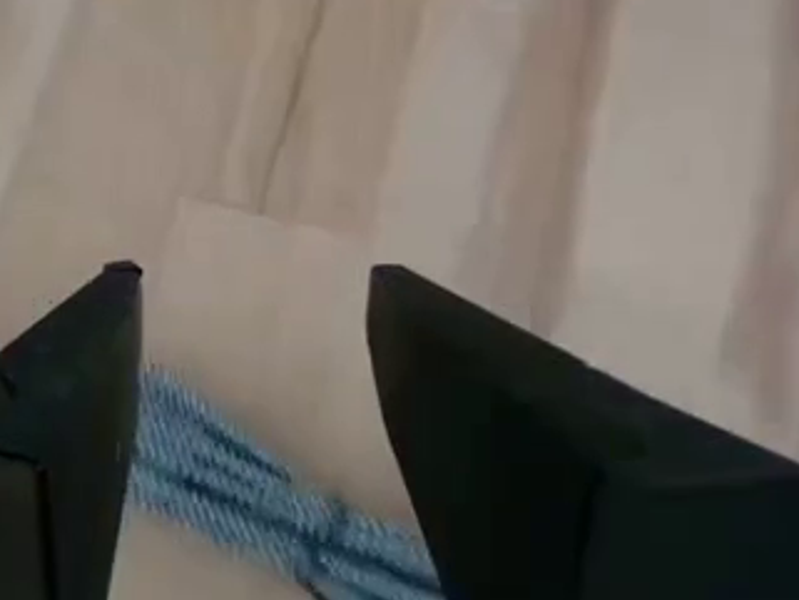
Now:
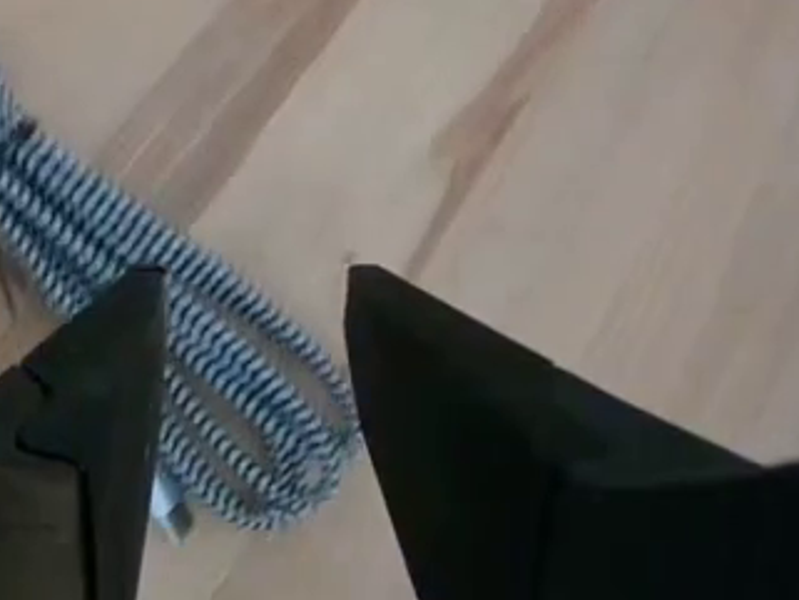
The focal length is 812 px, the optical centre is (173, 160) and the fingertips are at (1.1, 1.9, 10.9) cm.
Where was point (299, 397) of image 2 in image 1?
out of view
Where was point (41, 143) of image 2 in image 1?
[353, 519]
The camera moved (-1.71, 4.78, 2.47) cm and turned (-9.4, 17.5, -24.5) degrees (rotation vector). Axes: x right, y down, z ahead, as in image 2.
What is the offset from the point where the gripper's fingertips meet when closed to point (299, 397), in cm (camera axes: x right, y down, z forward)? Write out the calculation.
Same point in image 1: out of view, so can't triangulate
Depth ≈ 16.3 cm
Right of the camera = (x - centre x) * depth / focal length = (299 - 173) * 16.3 / 812 = 2.5 cm
Down from the camera = (y - centre y) * depth / focal length = (397 - 160) * 16.3 / 812 = 4.8 cm
Offset = (right, down, depth) - fingertips = (2.5, 4.8, 16.3) - (1.1, 1.9, 10.9) = (1.4, 2.9, 5.4) cm
Between the fingers? no
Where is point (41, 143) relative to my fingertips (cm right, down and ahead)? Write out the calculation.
Same point in image 1: (353, 519)
Lens distortion: small
Without the rotation = (353, 519) rotated by (9.4, -17.5, 24.5) degrees = (-23, 362)
Parallax in y = 362 - 143 = 219 px
Pixels from centre = 362 - 160 = 202 px
Depth = (focal length * move down - pixels from centre * move ahead) / parallax = (812 * 4.78 - 202 * 2.47) / 219 = (3881.36 - 498.94) / 219 = 3382.42 / 219 = 15.4 cm
Right of the camera = (x - centre x) * depth / focal length = (41 - 173) * 15.4 / 812 = -2.5 cm
Down from the camera = (y - centre y) * depth / focal length = (143 - 160) * 15.4 / 812 = -0.3 cm
Offset = (right, down, depth) - fingertips = (-2.5, -0.3, 15.4) - (1.1, 1.9, 10.9) = (-3.6, -2.2, 4.5) cm
Between the fingers? no
